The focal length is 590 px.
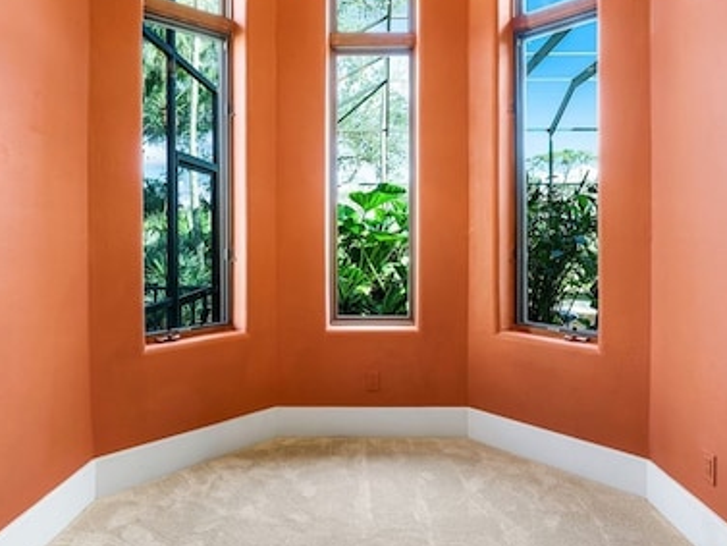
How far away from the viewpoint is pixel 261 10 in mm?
3393

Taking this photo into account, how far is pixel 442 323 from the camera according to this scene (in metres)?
3.62

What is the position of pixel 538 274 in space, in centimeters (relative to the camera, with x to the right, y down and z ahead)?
(103, 0, 342)

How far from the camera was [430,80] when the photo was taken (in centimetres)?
348

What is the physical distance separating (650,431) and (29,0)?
3.33m

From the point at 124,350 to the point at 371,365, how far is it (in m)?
1.44

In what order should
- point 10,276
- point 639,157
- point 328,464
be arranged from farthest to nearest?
point 328,464 > point 639,157 > point 10,276

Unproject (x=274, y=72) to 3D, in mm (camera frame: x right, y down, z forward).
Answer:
(-536, -1222, 3481)

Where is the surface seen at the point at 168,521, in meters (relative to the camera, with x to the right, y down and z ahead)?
(-0.85, 1.08, 2.68)

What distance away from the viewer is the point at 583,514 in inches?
106

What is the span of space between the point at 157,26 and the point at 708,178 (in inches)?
109

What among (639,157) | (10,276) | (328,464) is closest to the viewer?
(10,276)

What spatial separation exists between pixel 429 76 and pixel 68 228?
7.07 ft

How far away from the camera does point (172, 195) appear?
325 cm

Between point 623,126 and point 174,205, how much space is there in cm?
240

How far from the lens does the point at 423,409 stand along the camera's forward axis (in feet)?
12.0

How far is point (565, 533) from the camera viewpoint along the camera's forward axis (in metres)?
2.54

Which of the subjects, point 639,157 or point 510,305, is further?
point 510,305

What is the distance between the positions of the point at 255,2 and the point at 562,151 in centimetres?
199

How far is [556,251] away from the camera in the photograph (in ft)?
11.0

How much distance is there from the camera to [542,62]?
3299 millimetres

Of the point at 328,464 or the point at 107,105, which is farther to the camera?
the point at 328,464

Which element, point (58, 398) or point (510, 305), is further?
point (510, 305)
